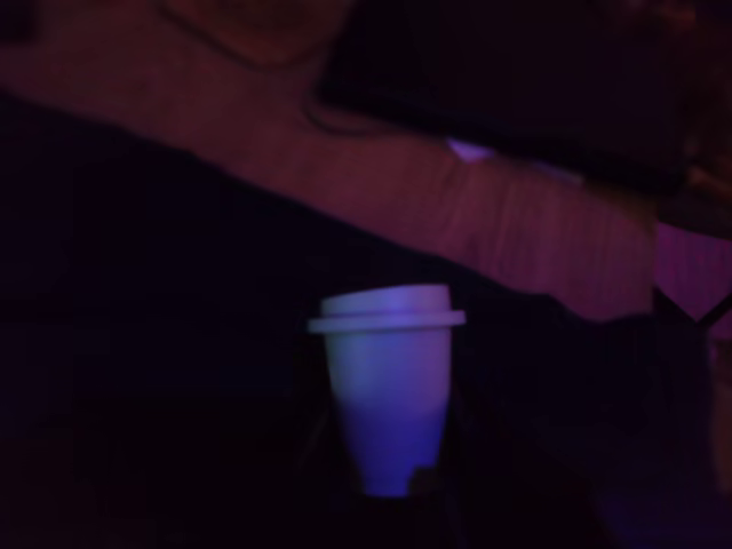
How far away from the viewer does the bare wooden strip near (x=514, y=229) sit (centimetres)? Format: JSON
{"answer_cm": 25.5}
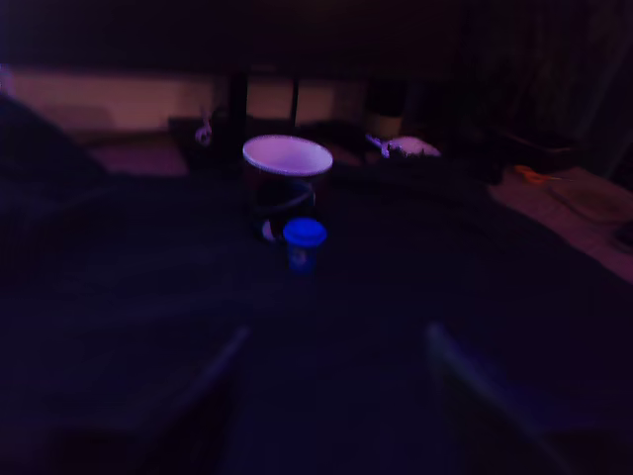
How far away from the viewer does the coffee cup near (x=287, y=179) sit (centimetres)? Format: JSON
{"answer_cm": 37.5}
